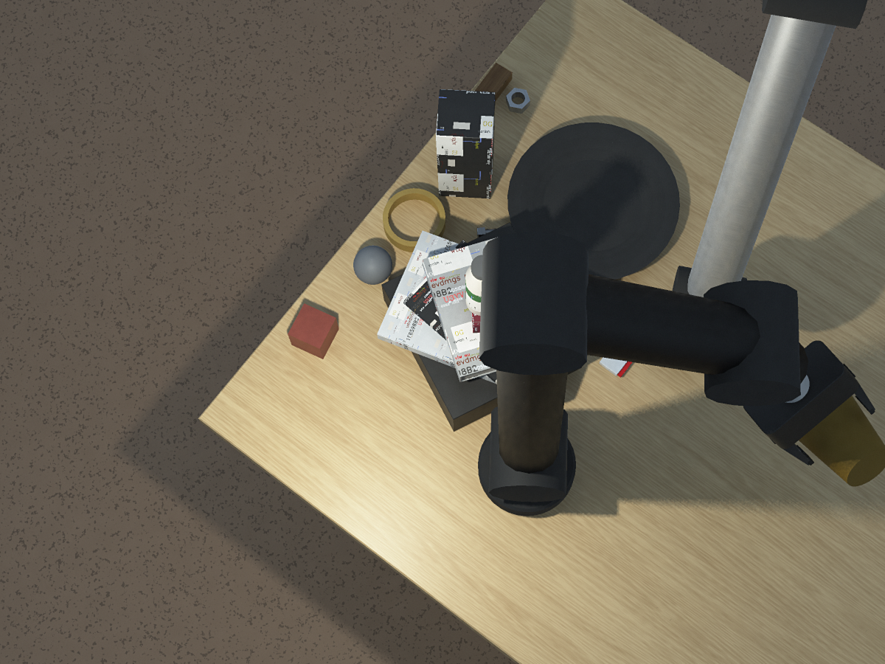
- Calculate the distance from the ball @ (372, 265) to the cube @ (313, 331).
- 0.13 m
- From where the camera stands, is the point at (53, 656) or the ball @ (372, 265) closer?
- The ball @ (372, 265)
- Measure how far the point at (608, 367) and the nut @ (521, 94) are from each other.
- 0.45 m
